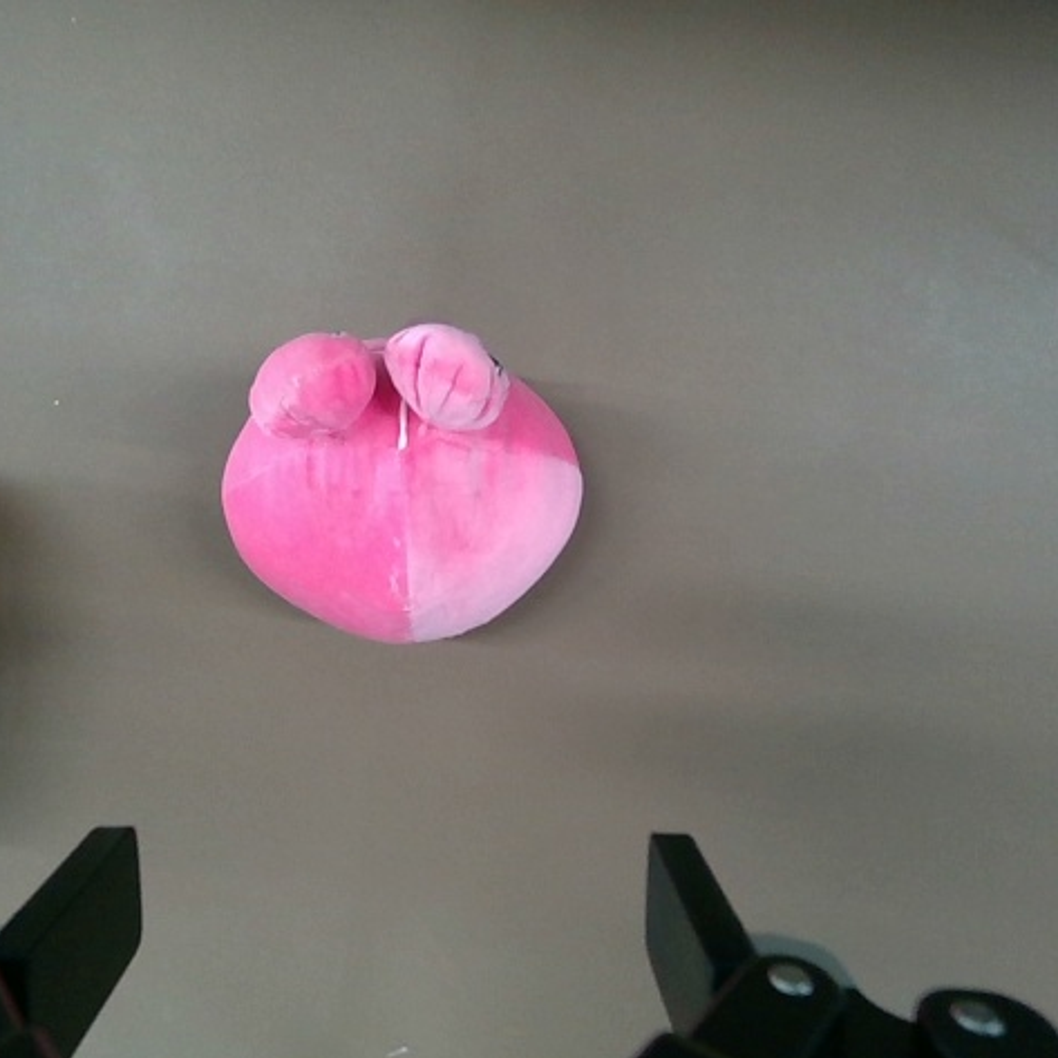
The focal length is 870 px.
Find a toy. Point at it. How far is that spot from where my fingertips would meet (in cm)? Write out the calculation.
Where the fingertips would meet: at (402, 855), depth ≈ 16.4 cm
Toy: at (401, 490), depth ≈ 39.7 cm
Forward = object depth − fingertip depth = 39.7 − 16.4 = 23.3 cm
Right of the fingertips ≈ -1.6 cm
Down from the fingertips ≈ -8.2 cm
Total distance = √(forward² + right² + down²) = √(23.3² + (-1.6)² + (-8.2)²) = 24.8 cm
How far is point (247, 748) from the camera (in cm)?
56.8
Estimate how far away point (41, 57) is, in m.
0.50
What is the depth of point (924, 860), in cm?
56.5
